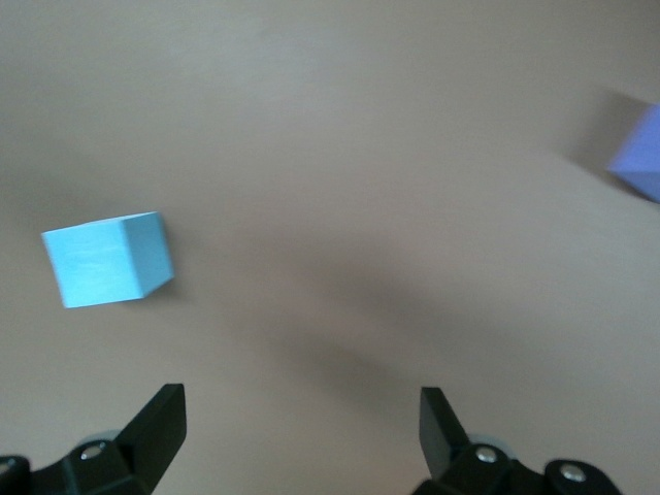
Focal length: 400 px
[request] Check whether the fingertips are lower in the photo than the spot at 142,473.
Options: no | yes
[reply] no
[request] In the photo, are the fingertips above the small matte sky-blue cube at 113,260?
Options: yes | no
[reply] no
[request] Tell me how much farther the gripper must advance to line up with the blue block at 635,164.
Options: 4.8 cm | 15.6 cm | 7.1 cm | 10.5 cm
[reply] 15.6 cm
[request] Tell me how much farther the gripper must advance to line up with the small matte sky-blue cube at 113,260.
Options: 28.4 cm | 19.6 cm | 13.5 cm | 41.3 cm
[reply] 13.5 cm
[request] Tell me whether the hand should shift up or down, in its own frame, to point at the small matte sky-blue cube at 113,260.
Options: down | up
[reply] up
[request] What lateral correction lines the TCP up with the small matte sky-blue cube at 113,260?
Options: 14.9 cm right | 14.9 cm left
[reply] 14.9 cm left
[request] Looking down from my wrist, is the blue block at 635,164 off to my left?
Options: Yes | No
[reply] No
